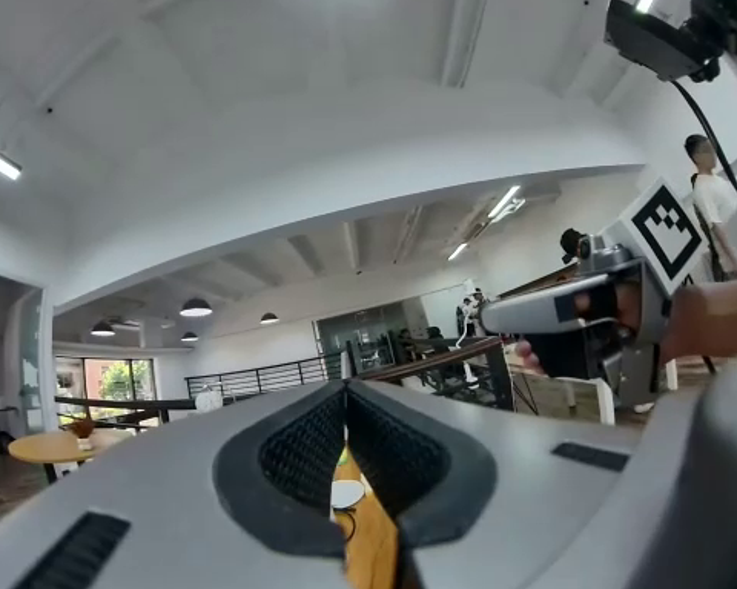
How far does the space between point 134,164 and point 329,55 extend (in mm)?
2697

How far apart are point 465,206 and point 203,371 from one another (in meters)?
9.454

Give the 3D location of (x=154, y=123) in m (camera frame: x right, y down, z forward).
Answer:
(-2.291, -1.842, 1.467)

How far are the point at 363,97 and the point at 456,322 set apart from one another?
6.917 meters

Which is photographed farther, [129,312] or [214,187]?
[129,312]

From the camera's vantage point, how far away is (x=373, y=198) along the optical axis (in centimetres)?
164.1

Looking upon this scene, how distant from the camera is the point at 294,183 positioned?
1672mm

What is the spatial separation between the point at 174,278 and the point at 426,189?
5760 millimetres

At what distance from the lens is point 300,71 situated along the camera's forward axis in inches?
64.43

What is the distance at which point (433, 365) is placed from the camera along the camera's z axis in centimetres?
144.9

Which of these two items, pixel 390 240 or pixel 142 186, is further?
pixel 390 240

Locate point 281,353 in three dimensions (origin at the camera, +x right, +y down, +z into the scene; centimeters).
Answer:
(-275.2, 195.8, 708.0)

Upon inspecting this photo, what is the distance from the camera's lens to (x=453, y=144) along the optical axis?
176.0cm

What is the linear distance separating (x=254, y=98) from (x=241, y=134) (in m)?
0.467

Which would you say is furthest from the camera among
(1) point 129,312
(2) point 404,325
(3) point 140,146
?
(2) point 404,325

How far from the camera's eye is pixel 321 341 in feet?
23.912

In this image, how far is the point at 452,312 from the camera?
7.483 metres

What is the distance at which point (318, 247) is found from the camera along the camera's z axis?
5.586 m

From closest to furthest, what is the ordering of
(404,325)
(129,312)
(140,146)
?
(140,146)
(129,312)
(404,325)

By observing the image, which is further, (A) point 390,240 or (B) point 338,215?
(A) point 390,240

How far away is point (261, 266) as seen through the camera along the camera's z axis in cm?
549.8

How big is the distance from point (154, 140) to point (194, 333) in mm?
6139

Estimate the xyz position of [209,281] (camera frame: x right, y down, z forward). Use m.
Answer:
(-4.132, -0.274, 5.202)
